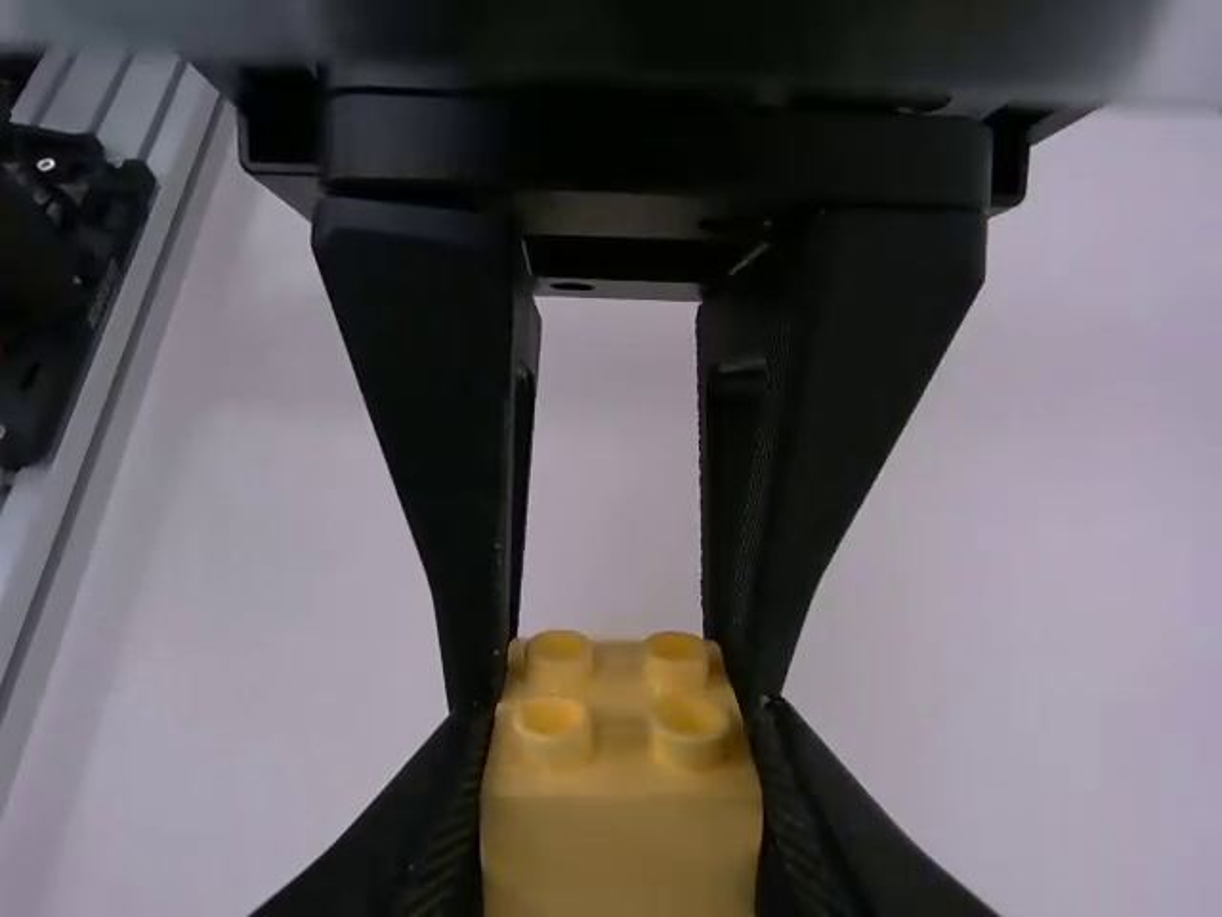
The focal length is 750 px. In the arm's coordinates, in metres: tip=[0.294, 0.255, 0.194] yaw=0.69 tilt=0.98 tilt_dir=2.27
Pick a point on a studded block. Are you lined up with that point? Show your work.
Studded block: at (621, 841)
Where the gripper would land if it went straight down: (618, 742)
Gap right in the picture: about 0.000 m
Gap up in the picture: about -0.012 m
Picture right, in the arm's axes = (cos(yaw), sin(yaw)) = (cos(0.69), sin(0.69)) = (0.771, 0.637)
Picture up, in the arm's axes = (-sin(yaw), cos(yaw)) = (-0.637, 0.771)
Move = gap right * picture right + gap up * picture up = 0.000 * (0.771, 0.637) + (-0.012) * (-0.637, 0.771) = (0.008, -0.009) m
New position = tip + move = (0.294, 0.255) + (0.008, -0.009) = (0.302, 0.246) m
Distance to move = sqrt(0.008^2 + (-0.009)^2) = 0.012 m
Lined up (within 0.02 m)? 0.012 < 0.02, so yes
